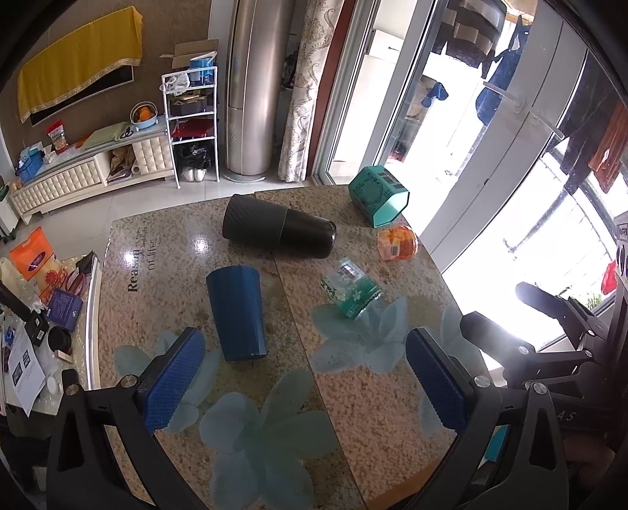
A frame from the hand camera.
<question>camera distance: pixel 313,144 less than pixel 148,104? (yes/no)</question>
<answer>no</answer>
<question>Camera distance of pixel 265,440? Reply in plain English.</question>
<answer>Looks like 27.9cm.</answer>
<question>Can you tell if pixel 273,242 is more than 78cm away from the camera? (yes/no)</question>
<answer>no</answer>
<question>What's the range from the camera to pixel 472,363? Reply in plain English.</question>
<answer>Estimated at 40.3cm.</answer>
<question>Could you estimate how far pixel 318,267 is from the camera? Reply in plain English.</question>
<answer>46.2cm or so.</answer>
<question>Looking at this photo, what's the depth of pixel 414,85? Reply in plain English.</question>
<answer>Depth: 98.8cm.</answer>
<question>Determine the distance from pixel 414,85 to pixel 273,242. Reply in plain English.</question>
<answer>Roughly 129.8cm in a straight line.</answer>
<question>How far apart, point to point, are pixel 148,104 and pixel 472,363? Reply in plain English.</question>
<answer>They're about 213.4cm apart.</answer>
